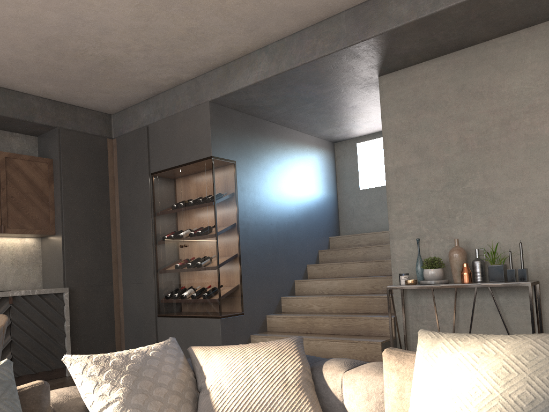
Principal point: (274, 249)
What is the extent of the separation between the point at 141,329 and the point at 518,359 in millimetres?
4719

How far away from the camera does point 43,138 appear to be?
5533mm

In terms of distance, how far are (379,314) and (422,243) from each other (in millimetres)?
856

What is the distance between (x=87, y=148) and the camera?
5552 mm

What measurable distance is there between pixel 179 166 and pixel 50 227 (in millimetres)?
1647

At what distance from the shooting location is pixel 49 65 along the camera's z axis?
14.6 feet

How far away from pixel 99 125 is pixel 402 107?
359 centimetres

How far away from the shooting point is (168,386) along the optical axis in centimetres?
176

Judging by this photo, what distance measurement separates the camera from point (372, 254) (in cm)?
566

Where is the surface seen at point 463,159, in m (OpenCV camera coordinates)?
(1.57, -0.75, 3.94)

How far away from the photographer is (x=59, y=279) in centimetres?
528

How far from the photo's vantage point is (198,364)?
196cm

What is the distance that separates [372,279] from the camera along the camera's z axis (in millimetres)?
5046

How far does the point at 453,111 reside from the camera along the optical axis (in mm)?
3991

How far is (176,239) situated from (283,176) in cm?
151

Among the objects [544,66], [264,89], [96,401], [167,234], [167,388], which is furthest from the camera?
[167,234]

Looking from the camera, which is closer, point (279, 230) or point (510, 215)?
point (510, 215)

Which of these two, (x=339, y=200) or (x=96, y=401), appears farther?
(x=339, y=200)

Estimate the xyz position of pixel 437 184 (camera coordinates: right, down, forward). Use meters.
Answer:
(1.41, -0.56, 4.08)

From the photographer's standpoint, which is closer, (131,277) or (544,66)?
(544,66)

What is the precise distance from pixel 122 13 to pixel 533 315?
3780 mm

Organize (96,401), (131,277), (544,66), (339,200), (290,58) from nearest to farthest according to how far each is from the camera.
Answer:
1. (96,401)
2. (544,66)
3. (290,58)
4. (131,277)
5. (339,200)

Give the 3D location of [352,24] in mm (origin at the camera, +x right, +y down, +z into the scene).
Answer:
(619, -1785, 3759)
